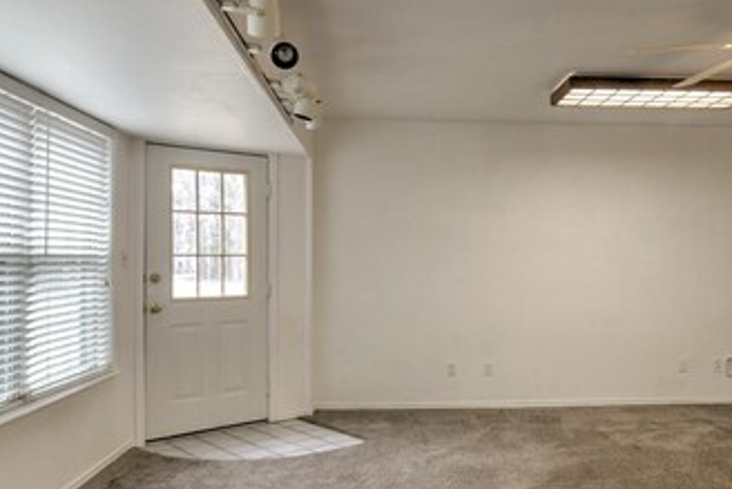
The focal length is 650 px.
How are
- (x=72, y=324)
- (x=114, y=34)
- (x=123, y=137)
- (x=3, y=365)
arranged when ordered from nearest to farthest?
(x=114, y=34)
(x=3, y=365)
(x=72, y=324)
(x=123, y=137)

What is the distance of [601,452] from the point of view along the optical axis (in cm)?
407

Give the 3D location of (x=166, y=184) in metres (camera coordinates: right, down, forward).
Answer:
(-1.36, -0.41, 4.86)

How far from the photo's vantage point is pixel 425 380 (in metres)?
5.55

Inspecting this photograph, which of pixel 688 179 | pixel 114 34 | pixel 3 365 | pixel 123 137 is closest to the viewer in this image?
pixel 114 34

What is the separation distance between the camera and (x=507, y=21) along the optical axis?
3.31 metres

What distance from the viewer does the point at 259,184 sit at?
209 inches

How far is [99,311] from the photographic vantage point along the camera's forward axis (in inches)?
167

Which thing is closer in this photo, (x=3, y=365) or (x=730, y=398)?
(x=3, y=365)

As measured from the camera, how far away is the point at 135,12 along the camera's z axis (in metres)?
2.34

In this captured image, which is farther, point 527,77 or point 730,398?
point 730,398

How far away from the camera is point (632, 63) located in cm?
387

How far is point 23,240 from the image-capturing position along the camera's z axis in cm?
345

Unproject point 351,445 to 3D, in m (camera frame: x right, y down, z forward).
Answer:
(-0.08, 1.40, 4.47)

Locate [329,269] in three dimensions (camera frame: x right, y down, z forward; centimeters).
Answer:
(-28, 22, 563)

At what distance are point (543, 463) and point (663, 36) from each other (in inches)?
103

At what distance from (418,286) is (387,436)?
142 cm

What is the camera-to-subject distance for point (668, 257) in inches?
216

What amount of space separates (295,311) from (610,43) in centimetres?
313

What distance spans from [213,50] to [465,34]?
1.45 m

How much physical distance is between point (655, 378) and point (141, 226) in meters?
4.35

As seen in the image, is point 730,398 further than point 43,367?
Yes

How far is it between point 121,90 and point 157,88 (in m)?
0.23
